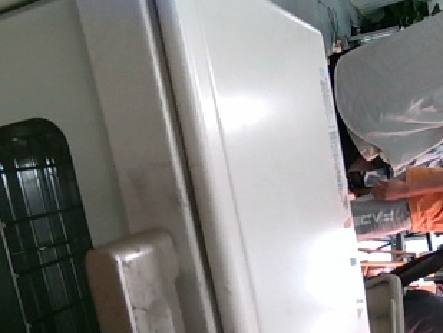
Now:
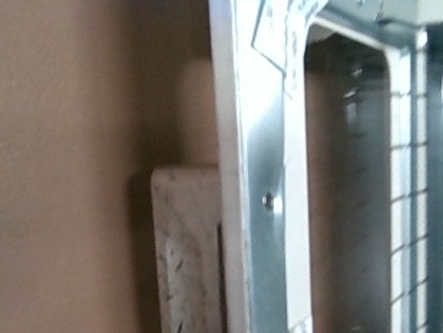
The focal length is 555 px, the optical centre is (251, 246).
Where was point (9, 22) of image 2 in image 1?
out of view
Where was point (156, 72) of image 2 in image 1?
out of view
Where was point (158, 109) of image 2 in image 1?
out of view
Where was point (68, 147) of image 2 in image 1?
out of view
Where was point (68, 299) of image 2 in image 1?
out of view
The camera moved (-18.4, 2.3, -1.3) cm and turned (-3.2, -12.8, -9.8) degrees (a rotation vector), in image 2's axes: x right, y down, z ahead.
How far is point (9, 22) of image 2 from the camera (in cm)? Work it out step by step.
Match in image 1: out of view, so can't triangulate
Estimated depth ≈ 13.6 cm
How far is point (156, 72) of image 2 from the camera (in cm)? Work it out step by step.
Match in image 1: out of view, so can't triangulate
Estimated depth ≈ 17.9 cm
